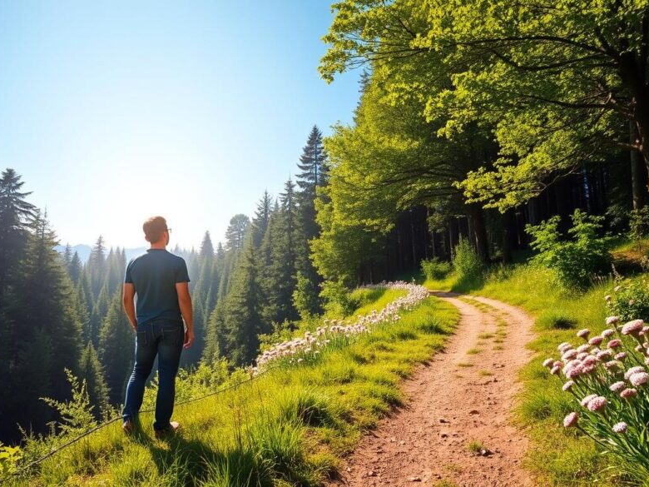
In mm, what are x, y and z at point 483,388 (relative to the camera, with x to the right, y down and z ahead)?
(2499, 2270, 5509)

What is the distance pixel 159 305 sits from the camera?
13.3 feet

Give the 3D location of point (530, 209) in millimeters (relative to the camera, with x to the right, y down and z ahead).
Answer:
(16294, -2696, 27800)

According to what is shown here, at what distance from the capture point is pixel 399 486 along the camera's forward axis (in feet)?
10.8

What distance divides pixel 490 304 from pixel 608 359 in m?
11.5

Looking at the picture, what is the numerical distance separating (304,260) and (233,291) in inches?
510

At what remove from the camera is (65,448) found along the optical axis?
3725 mm

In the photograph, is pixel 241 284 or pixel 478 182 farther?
pixel 241 284

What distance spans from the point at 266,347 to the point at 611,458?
9060mm

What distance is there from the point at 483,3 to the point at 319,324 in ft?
33.2

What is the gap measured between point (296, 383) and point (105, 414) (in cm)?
275

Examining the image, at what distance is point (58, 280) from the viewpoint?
32417 mm

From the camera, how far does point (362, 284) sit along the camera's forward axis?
121 feet

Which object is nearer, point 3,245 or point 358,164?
point 358,164

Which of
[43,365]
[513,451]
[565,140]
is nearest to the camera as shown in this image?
[513,451]

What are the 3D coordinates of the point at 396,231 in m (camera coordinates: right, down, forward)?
(8.92, -1.54, 43.46)

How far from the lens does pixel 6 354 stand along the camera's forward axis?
1009 inches

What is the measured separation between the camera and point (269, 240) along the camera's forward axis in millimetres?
54107

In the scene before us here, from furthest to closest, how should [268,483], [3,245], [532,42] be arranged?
[3,245] > [532,42] > [268,483]

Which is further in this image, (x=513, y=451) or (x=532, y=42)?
(x=532, y=42)

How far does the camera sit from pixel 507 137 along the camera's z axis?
12.4 m

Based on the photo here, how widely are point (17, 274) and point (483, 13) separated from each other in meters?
37.6

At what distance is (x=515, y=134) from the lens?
11.8m
